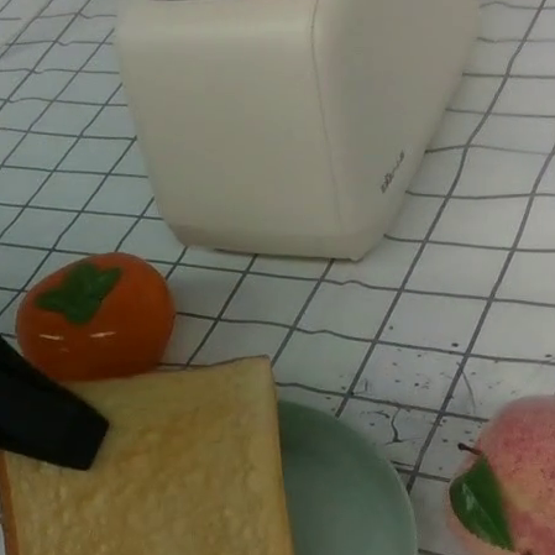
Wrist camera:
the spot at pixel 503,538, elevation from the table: 2.0 in.
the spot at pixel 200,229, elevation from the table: 1.5 in.
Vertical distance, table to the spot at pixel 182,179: 2.9 in.
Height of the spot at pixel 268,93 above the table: 5.0 in.
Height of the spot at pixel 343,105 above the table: 4.5 in.
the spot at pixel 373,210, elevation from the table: 1.7 in.
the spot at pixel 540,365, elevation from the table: 0.0 in.
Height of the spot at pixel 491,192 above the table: 0.0 in.
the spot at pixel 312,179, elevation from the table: 3.0 in.
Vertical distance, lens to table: 16.5 in.
